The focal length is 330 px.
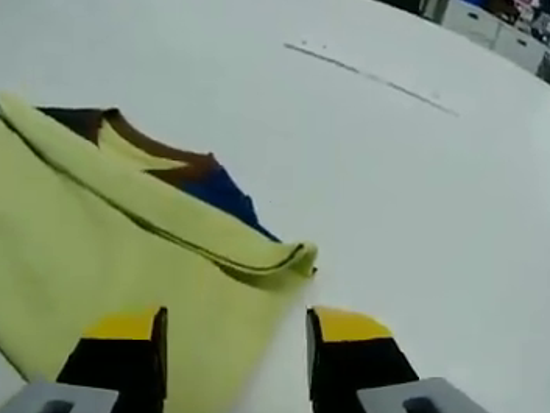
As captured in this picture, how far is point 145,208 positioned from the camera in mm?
233

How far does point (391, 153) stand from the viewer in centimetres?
33.7

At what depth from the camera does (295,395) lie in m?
0.174

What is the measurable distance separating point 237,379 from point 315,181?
179mm

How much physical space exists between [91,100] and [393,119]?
1.189 ft

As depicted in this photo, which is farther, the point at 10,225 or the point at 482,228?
the point at 482,228

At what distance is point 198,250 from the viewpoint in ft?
0.718

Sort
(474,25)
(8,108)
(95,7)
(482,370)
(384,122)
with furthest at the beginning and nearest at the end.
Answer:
(474,25)
(95,7)
(384,122)
(8,108)
(482,370)

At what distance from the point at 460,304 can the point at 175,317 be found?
21.2 cm

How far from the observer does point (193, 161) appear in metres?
0.276

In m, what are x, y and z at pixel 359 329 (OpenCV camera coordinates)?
(0.025, 0.037, 0.092)

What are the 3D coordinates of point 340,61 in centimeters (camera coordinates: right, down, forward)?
(10.6, -22.1, 47.1)

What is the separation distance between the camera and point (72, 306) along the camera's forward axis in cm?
17.8

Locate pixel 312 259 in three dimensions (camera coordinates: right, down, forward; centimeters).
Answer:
(2.5, 3.6, 21.8)

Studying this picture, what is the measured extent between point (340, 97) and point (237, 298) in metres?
0.291

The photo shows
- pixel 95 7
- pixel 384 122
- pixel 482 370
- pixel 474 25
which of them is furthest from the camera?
pixel 474 25

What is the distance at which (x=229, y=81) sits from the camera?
0.379m

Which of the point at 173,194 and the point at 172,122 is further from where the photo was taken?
the point at 172,122

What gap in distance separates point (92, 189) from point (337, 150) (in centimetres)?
23.1

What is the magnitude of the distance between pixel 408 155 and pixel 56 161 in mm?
352

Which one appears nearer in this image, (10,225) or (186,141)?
(10,225)

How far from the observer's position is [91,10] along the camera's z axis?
516 millimetres

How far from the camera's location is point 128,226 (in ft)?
0.740
